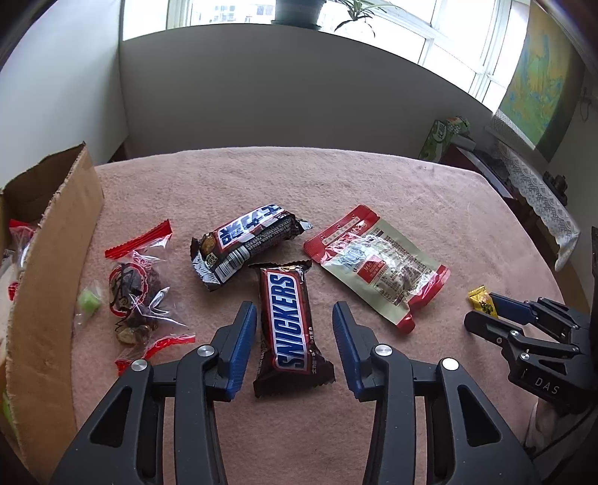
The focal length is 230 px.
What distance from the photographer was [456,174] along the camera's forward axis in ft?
1.079

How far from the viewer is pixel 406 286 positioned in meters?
0.147

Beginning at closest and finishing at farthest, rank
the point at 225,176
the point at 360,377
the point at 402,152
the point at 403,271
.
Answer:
the point at 360,377, the point at 403,271, the point at 225,176, the point at 402,152

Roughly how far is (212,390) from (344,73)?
76.6 cm

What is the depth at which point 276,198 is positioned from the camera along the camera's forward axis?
0.197m

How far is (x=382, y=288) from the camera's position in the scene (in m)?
0.146

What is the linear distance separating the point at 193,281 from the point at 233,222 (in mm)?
47

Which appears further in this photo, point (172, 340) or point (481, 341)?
point (481, 341)

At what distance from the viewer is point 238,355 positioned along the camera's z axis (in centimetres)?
8.0

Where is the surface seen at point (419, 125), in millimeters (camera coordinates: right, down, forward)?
(499, -486, 724)

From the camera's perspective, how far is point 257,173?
0.217 m

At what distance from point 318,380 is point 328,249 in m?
0.093

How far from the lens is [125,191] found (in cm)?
17.7

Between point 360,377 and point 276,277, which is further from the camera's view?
point 276,277

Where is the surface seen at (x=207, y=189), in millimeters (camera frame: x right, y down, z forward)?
(-78, -52, 192)

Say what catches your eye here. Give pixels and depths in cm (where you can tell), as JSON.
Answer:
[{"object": "potted plant", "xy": [299, 11]}, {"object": "lace-covered cabinet", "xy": [530, 186]}, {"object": "small green candy", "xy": [89, 301]}, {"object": "red-and-beige pouch", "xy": [379, 267], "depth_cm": 15.1}, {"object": "green box", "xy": [442, 135], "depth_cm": 69.1}, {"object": "cardboard box", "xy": [49, 269]}]

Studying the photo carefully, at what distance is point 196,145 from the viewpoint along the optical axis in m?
0.625

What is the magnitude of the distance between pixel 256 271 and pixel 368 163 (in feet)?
0.701
